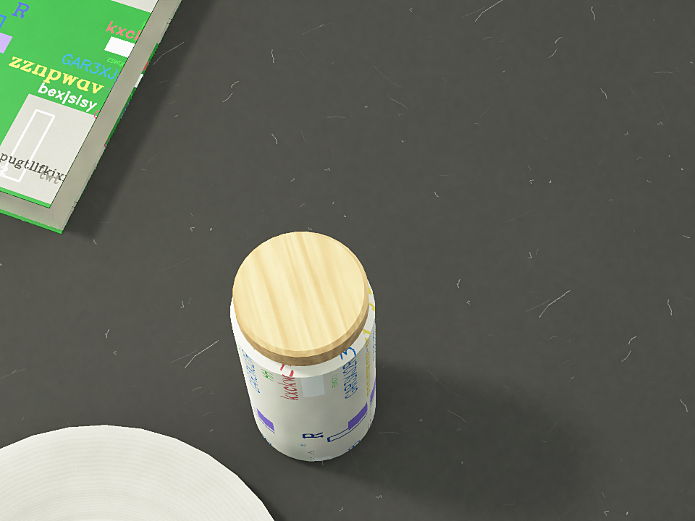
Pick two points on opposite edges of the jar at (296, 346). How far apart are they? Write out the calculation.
Actual size ≈ 6.2 cm
Edge pixels: (237, 347), (374, 345)
Apparent size = √((374 − 237)² + (347 − 345)²) = 137 px
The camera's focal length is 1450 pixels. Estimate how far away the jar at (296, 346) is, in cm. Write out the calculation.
Distance from the camera = focal length × actual size ÷ apparent size = 1450 × 6.2 ÷ 137 = 65.6 cm
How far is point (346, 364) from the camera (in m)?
0.63
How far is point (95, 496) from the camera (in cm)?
73.2
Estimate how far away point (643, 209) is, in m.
0.80
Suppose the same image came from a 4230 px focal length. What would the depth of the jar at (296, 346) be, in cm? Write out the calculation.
Distance from the camera = focal length × actual size ÷ apparent size = 4230 × 6.2 ÷ 137 = 191.4 cm
